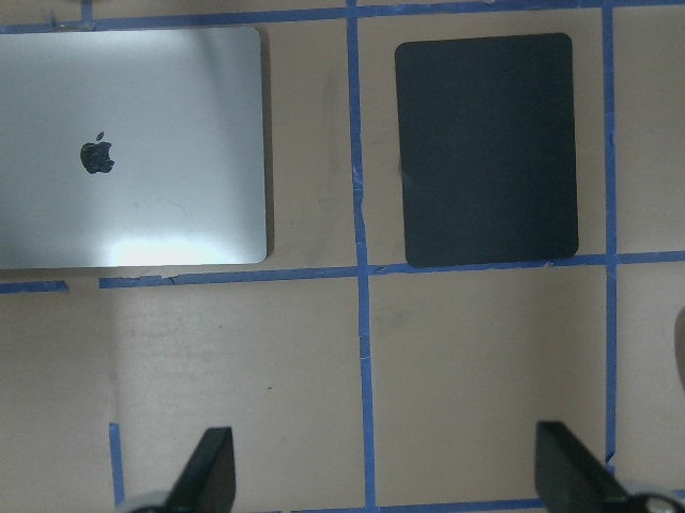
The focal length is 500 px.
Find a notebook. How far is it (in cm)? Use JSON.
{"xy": [132, 130], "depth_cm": 45.7}
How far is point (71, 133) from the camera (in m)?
0.46
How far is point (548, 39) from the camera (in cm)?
45.8
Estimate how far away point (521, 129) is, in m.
0.46
